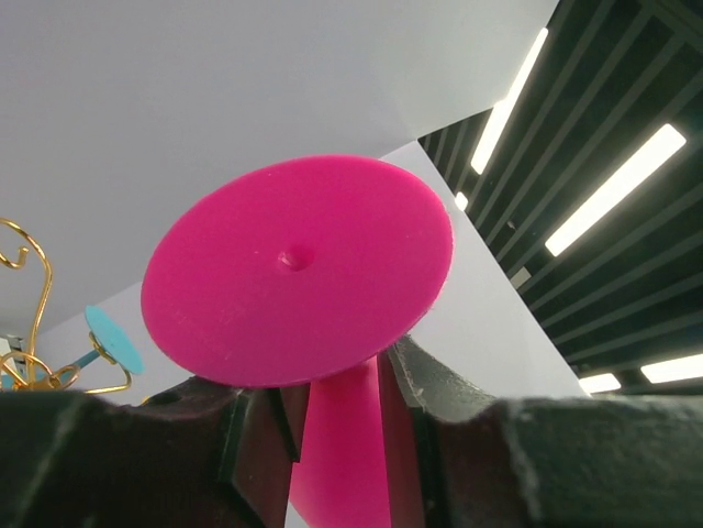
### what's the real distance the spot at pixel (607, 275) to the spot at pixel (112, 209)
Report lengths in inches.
102

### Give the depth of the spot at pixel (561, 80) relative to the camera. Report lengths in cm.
215

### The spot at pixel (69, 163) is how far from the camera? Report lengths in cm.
58

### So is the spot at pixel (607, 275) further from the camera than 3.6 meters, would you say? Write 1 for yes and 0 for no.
0

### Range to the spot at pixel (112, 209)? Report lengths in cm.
69

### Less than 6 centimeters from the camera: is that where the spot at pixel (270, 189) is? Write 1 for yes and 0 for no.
0

